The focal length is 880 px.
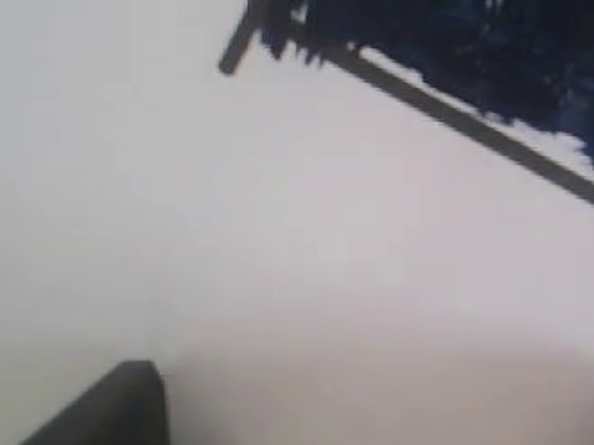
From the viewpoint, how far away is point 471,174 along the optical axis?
12.6cm

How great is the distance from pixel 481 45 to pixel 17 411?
8.4cm

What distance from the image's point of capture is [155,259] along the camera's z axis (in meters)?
0.130

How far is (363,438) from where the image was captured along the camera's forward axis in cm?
12.8

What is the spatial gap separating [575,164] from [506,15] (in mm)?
23

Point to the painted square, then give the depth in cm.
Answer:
(584, 18), 11.9 cm

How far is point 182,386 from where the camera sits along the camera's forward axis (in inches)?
5.12

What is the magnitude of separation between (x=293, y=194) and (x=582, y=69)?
0.045 meters

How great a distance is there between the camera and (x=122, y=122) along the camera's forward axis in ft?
0.429

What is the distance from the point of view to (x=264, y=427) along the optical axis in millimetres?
129

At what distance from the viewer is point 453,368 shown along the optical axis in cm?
12.7

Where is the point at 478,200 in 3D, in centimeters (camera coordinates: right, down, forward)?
(2.6, -0.3, 12.6)

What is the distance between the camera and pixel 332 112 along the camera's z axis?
0.419 feet

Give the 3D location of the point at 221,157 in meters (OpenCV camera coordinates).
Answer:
(-0.011, -0.009, 0.129)
